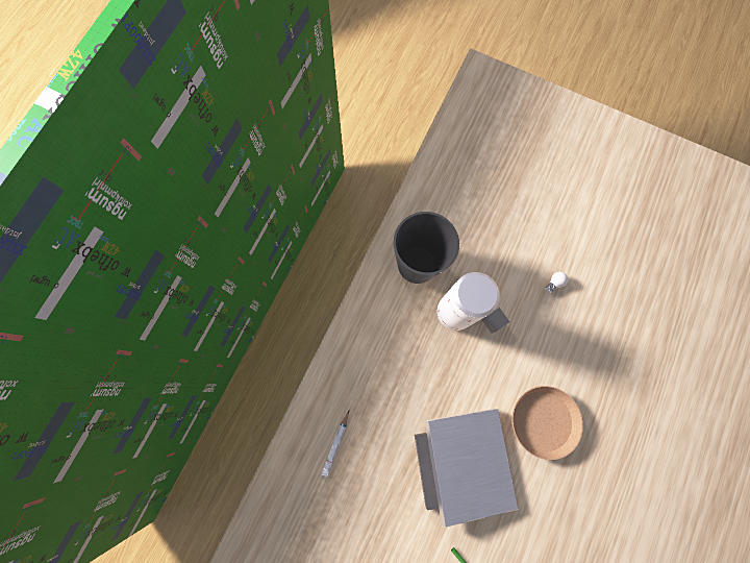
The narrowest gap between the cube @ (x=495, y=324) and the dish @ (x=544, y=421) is 9 centimetres.
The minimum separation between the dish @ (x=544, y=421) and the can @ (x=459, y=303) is 11 centimetres.
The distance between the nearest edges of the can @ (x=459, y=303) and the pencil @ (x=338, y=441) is 17 centimetres.
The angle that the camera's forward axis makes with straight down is 13 degrees.
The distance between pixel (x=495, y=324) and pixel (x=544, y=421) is 15 centimetres.
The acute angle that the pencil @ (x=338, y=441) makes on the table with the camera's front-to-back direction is 16 degrees.
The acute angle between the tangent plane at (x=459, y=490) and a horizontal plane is 13 degrees.
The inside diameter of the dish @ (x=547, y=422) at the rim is 9 centimetres.
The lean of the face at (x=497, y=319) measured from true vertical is 90 degrees.
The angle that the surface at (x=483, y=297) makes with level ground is 0 degrees.
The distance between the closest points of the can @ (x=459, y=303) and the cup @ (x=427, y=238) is 2 centimetres.
